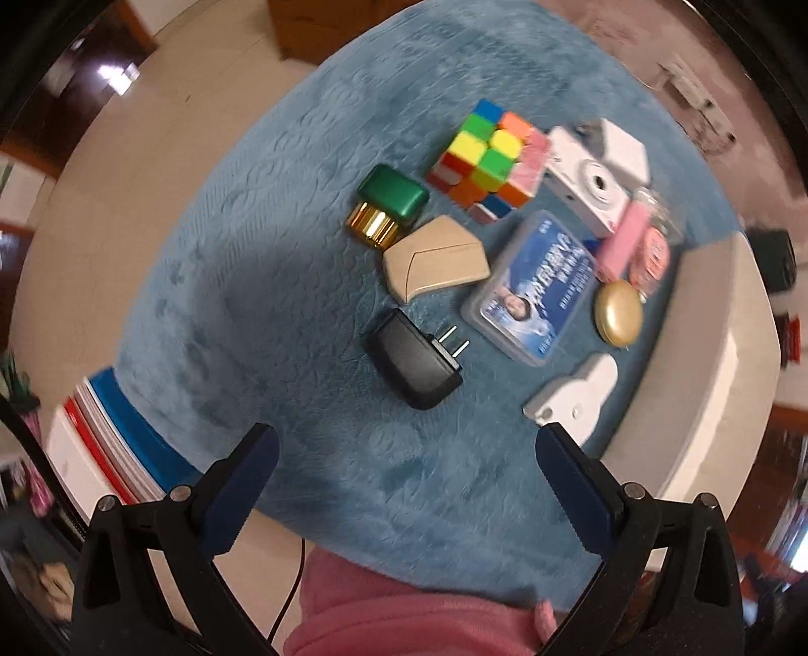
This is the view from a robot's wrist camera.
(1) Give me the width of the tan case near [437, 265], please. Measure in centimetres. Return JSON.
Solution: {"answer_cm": 4}
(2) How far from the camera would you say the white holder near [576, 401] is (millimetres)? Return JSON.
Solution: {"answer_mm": 221}
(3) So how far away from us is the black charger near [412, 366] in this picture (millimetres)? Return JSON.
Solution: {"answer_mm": 202}
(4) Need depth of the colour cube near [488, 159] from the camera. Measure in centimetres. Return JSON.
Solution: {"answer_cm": 17}
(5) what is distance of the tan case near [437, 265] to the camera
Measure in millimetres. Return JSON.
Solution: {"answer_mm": 196}
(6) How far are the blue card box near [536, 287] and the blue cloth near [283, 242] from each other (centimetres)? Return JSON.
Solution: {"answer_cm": 18}
